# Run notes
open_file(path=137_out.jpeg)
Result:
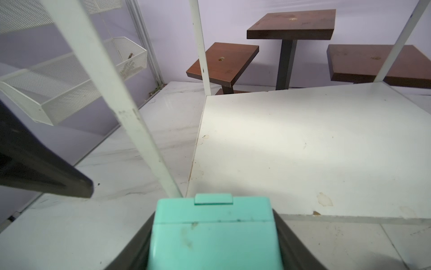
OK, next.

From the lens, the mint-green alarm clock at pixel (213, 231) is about 7.0 cm away.
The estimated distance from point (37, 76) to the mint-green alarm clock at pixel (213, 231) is 57.2 cm.
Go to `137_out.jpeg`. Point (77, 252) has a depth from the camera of 28.1 cm.
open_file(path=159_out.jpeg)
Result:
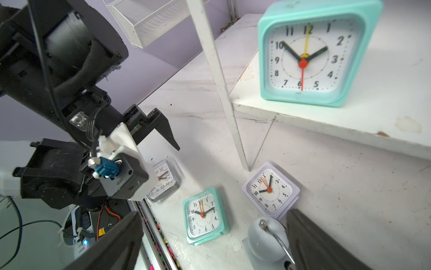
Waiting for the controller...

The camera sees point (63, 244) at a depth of 31.0 cm.
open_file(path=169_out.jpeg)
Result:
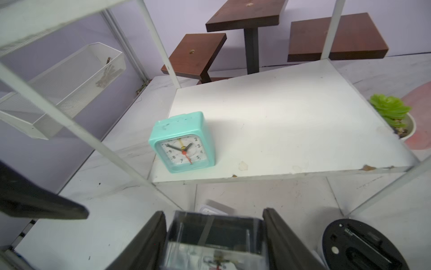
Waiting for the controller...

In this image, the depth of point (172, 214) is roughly 33.2 cm.
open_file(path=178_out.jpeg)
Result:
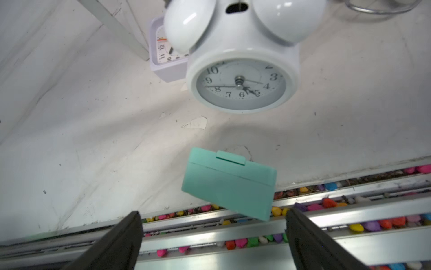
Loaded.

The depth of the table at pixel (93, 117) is 24.2 cm.
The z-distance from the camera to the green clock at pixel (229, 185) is 10.9 cm.
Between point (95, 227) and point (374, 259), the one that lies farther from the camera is point (95, 227).
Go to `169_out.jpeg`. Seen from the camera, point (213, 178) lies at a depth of 18.3 cm.
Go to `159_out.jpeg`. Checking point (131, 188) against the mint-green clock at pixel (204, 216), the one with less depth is point (131, 188).
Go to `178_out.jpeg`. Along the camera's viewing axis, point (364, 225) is 13.9 cm out.
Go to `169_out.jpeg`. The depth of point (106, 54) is 54.5 cm.
